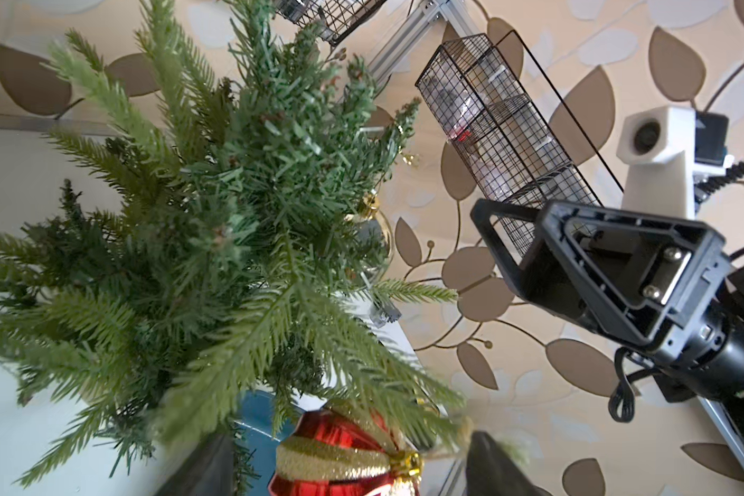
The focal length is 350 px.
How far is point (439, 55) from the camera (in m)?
0.54
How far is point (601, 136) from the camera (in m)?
0.58
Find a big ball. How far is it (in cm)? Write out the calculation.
Position in the image: (344, 488)
Endpoints: (269, 484), (420, 484)
Span in the image = 420 - 269 = 151 px
Physical span ≈ 6.9 cm
Depth = focal length * physical span / span in the image = 350 * 6.9 / 151 = 16.0 cm
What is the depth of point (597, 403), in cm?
65.1
